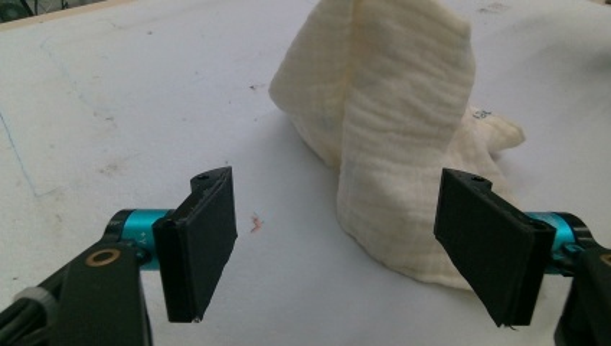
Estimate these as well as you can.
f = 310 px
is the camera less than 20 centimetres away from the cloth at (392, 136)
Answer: Yep
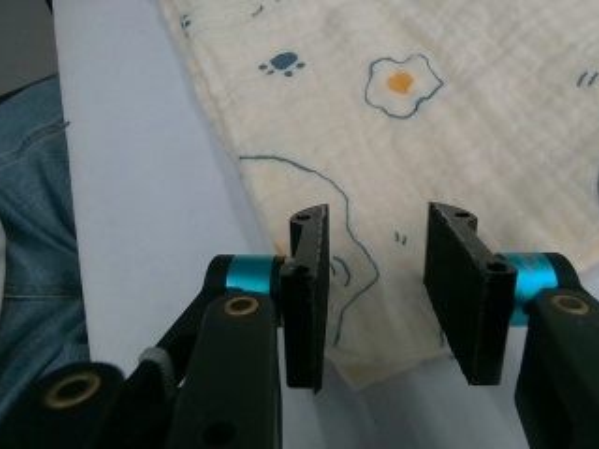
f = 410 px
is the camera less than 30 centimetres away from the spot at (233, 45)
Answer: Yep
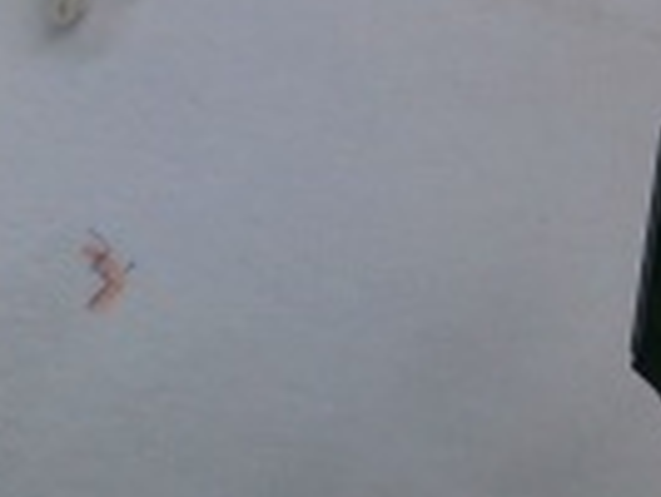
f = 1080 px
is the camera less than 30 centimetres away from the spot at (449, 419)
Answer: Yep
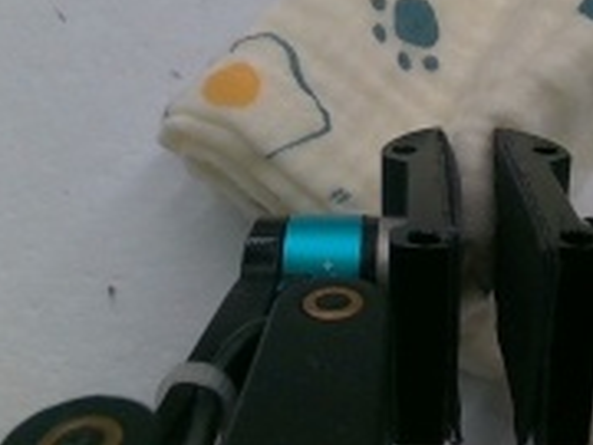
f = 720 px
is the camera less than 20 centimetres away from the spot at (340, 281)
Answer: Yep
